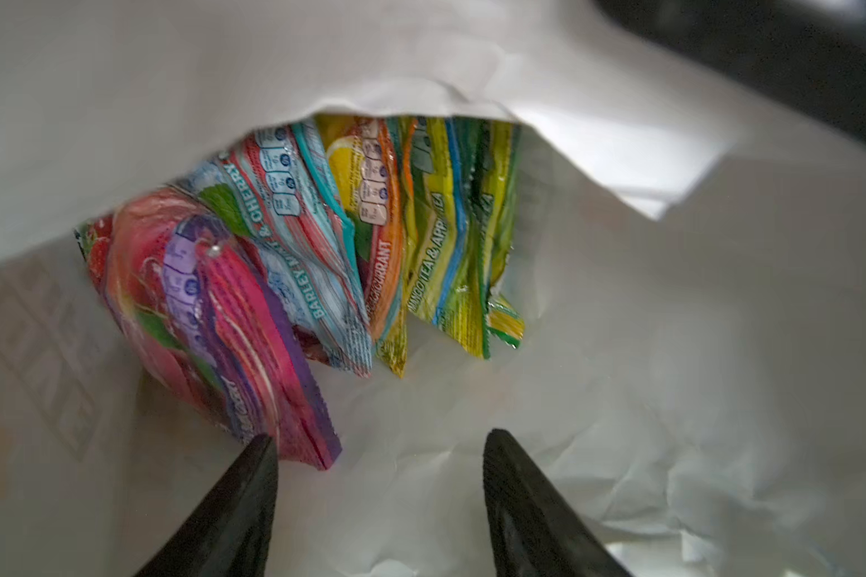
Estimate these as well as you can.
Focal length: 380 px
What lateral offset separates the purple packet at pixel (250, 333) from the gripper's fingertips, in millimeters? Left: 49 mm.
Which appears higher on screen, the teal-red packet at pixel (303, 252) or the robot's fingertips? The teal-red packet at pixel (303, 252).
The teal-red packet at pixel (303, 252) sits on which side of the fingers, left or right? Left.
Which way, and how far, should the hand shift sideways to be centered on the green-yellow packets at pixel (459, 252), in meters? Right: 0.042 m.
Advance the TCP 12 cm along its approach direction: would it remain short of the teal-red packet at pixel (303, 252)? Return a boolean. False
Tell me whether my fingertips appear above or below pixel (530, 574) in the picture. Above.
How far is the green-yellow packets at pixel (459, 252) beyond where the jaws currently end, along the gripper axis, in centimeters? 10.3 cm.
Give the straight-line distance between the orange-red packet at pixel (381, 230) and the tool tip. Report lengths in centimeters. 9.4 cm.
